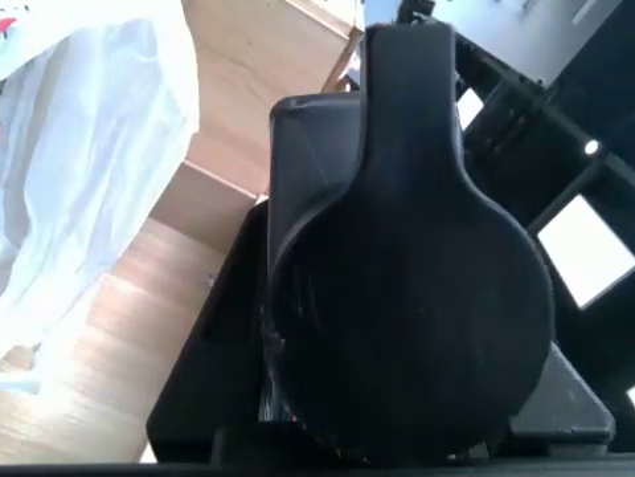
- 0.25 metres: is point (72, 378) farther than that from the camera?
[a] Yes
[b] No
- [a]
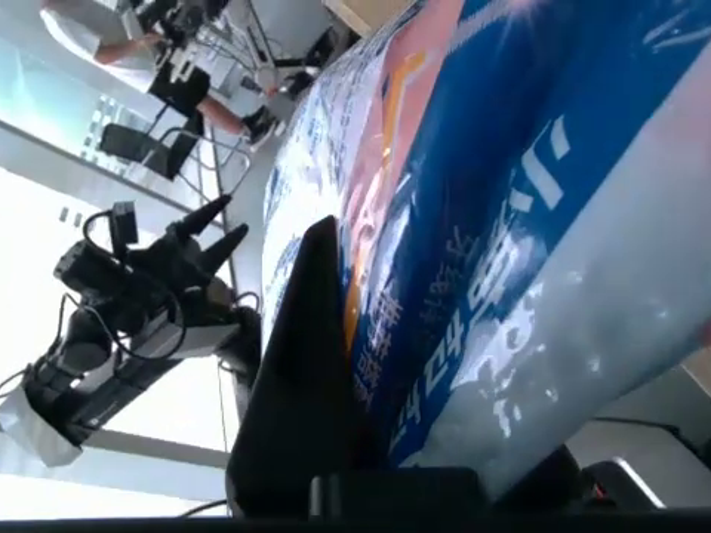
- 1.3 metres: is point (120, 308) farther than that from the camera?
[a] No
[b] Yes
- [a]
